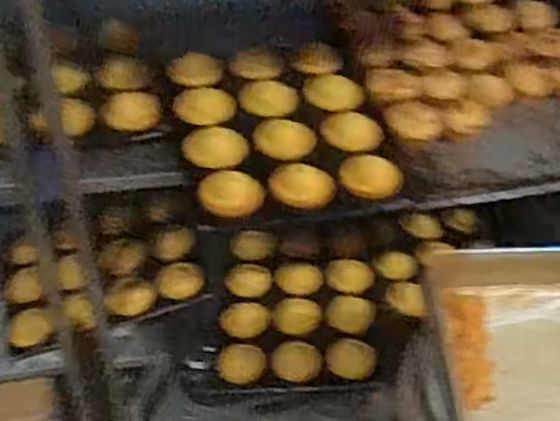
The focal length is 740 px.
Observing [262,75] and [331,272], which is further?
[331,272]

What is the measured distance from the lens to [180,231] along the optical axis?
48.80 inches

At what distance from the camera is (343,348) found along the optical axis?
109.9 centimetres

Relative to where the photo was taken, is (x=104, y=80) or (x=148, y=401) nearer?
(x=104, y=80)

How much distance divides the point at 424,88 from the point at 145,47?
37.2 centimetres

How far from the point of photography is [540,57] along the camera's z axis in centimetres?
103.7

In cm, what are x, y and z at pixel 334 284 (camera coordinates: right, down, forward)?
(9.1, 12.4, 124.0)

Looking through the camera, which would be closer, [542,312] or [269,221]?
[542,312]

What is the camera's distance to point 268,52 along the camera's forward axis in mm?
1017

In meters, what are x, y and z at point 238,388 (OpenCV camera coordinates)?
(-0.063, 0.272, 1.132)

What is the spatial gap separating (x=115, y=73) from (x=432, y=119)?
1.347ft

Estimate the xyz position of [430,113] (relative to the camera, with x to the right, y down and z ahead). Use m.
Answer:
(0.190, -0.122, 0.937)

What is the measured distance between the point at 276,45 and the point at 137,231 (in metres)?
0.416

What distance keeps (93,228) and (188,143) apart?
41.8 centimetres

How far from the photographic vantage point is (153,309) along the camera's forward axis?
1.209 m

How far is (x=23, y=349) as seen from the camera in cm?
115.6

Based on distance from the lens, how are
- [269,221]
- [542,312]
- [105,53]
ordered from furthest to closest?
[269,221], [105,53], [542,312]

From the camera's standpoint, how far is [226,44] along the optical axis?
1.012 meters

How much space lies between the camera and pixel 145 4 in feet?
3.380

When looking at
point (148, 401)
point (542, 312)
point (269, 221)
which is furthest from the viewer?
point (148, 401)

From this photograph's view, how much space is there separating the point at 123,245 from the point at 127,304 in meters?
0.127

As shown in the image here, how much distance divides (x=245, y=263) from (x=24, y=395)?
432 millimetres

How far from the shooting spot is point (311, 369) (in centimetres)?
111.7
